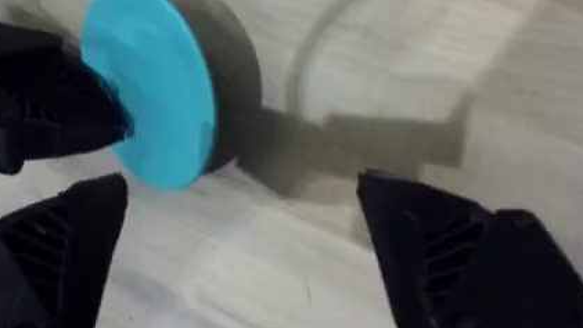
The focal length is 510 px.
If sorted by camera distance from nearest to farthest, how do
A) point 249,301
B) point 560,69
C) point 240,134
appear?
point 560,69, point 240,134, point 249,301

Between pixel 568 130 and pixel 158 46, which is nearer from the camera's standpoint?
pixel 568 130

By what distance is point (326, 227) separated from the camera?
0.287m

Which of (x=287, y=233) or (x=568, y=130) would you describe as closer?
(x=568, y=130)

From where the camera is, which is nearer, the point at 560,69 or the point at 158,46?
the point at 560,69

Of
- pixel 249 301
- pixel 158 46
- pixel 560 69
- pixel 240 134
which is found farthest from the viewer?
pixel 249 301

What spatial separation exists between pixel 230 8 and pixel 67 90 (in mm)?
102

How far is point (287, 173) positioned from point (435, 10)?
0.112 metres

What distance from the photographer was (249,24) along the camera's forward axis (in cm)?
26.2

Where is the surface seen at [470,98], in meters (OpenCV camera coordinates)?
(0.081, -0.030, 0.241)

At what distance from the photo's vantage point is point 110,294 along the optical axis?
361 millimetres

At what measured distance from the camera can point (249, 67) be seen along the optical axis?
270mm

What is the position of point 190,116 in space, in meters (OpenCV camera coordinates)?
(-0.053, -0.025, 0.262)

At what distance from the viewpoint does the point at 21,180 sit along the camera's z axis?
35.4 centimetres

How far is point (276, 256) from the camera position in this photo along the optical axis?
304mm

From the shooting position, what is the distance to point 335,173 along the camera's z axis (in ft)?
0.900

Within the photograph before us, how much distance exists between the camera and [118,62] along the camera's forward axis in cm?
28.0

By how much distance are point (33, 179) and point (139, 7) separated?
0.171 metres

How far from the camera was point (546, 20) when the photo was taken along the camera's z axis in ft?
0.728

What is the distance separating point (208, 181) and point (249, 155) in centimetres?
3.4

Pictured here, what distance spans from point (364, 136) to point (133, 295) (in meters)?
0.205

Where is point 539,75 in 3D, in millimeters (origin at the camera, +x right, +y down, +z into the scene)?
(106, -38, 230)

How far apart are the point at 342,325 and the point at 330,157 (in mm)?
104
